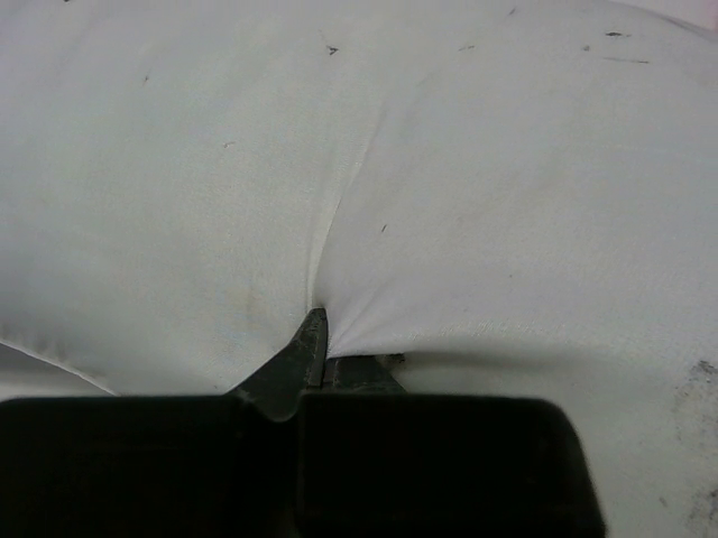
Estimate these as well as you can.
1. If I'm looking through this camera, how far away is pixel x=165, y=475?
That's 3.1 centimeters.
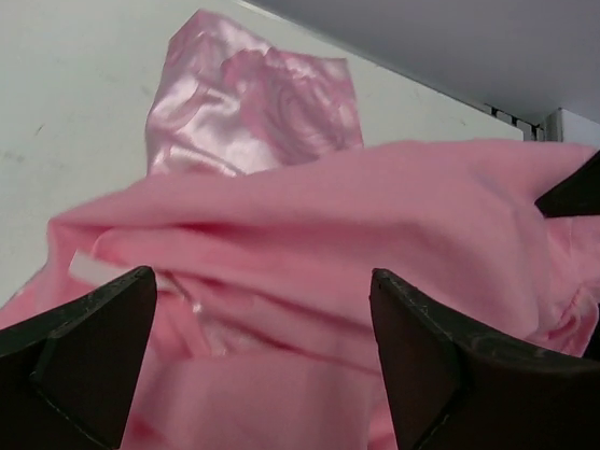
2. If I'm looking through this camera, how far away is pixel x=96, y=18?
That's 40.3 centimeters.
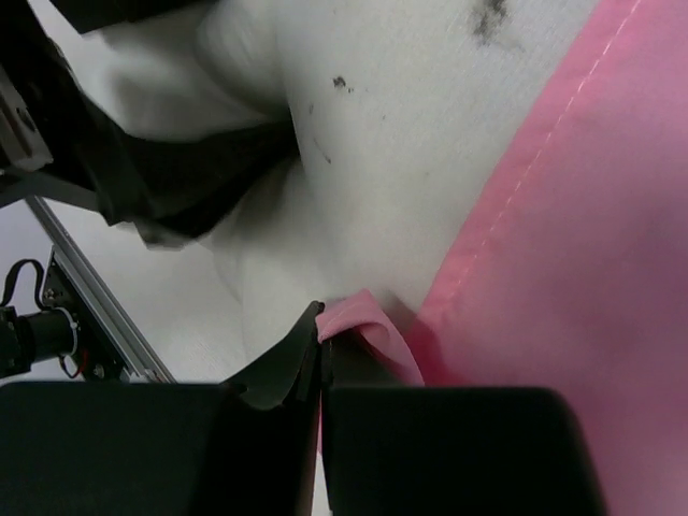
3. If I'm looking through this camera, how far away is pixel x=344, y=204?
That's 13.7 centimeters.
